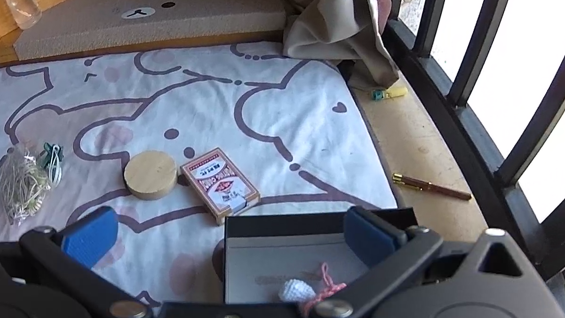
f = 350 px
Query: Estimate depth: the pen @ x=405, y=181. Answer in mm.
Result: ~471 mm
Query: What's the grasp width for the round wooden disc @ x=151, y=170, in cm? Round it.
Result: ~7 cm
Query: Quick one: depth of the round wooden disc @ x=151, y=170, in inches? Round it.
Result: ~16 in
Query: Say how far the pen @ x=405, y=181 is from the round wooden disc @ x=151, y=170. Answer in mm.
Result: ~359 mm
